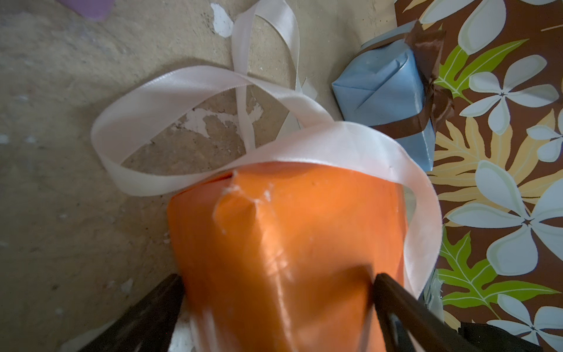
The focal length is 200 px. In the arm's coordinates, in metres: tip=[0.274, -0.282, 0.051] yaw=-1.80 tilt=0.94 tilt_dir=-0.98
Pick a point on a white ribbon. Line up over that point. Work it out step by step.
White ribbon: at (137, 110)
Spot straight below the gripper: (280, 285)
Offset right in the image ≈ -0.058 m
Offset up in the image ≈ 0.080 m
Image right, in the arm's axes = (cos(yaw), sin(yaw)) = (cos(-1.80), sin(-1.80)) = (-0.227, -0.974)
Image up, in the arm's axes = (-sin(yaw), cos(yaw)) = (0.974, -0.227)
Move = offset right * image right + offset up * image up = -0.058 * (-0.227, -0.974) + 0.080 * (0.974, -0.227) = (0.091, 0.038) m
Goal = tip + move = (0.274, -0.282) + (0.091, 0.038) = (0.365, -0.244) m
Distance to move = sqrt(0.091^2 + 0.038^2) = 0.099 m
Lined up already (within 0.02 m)? 0.099 >= 0.02, so no
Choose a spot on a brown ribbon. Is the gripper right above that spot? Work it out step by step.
Brown ribbon: at (425, 43)
Spot straight below the gripper: (280, 285)
Offset right in the image ≈ 0.142 m
Offset up in the image ≈ 0.179 m
Image right, in the arm's axes = (cos(yaw), sin(yaw)) = (cos(-1.80), sin(-1.80)) = (-0.227, -0.974)
Image up, in the arm's axes = (-sin(yaw), cos(yaw)) = (0.974, -0.227)
Move = offset right * image right + offset up * image up = 0.142 * (-0.227, -0.974) + 0.179 * (0.974, -0.227) = (0.142, -0.179) m
Goal = tip + move = (0.274, -0.282) + (0.142, -0.179) = (0.416, -0.461) m
Distance to move = sqrt(0.142^2 + (-0.179)^2) = 0.228 m
Lined up (within 0.02 m)? 0.228 >= 0.02, so no
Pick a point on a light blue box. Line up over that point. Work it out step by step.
Light blue box: at (378, 88)
Spot straight below the gripper: (280, 285)
Offset right in the image ≈ 0.131 m
Offset up in the image ≈ 0.149 m
Image right, in the arm's axes = (cos(yaw), sin(yaw)) = (cos(-1.80), sin(-1.80)) = (-0.227, -0.974)
Image up, in the arm's axes = (-sin(yaw), cos(yaw)) = (0.974, -0.227)
Move = offset right * image right + offset up * image up = 0.131 * (-0.227, -0.974) + 0.149 * (0.974, -0.227) = (0.115, -0.161) m
Goal = tip + move = (0.274, -0.282) + (0.115, -0.161) = (0.389, -0.443) m
Distance to move = sqrt(0.115^2 + (-0.161)^2) = 0.198 m
Lined up already (within 0.02 m)? 0.198 >= 0.02, so no
